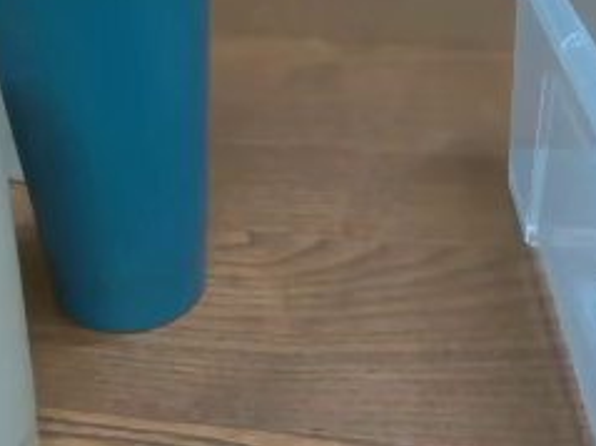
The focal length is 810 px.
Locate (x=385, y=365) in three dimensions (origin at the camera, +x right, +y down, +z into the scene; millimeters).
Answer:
(35, 57, 337)

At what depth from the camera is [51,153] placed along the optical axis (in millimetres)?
295

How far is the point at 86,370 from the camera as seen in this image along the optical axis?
1.094ft

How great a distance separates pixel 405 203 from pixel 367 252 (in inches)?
1.96

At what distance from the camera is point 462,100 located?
52.8 centimetres

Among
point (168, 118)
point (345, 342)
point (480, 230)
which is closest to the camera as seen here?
point (168, 118)

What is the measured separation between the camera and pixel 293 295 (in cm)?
37.2

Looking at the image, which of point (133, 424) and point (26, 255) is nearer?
point (133, 424)

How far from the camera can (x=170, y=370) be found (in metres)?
0.33

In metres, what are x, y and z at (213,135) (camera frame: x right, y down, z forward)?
(-0.052, -0.054, 0.491)

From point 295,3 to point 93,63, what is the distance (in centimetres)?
35.8

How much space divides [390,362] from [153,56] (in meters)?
0.16

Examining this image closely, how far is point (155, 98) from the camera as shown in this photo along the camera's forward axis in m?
0.28

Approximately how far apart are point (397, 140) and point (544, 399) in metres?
0.20

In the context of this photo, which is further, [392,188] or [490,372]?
[392,188]

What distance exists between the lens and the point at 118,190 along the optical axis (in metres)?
0.30

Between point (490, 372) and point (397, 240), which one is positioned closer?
point (490, 372)

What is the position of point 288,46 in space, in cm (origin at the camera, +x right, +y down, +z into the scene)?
(-0.8, -13.3, 60.1)

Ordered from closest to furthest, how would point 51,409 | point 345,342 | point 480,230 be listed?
point 51,409 < point 345,342 < point 480,230

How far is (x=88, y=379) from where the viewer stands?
328mm

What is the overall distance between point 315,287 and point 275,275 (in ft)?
0.07

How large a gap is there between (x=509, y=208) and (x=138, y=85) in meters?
0.23

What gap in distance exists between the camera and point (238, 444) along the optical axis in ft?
1.00
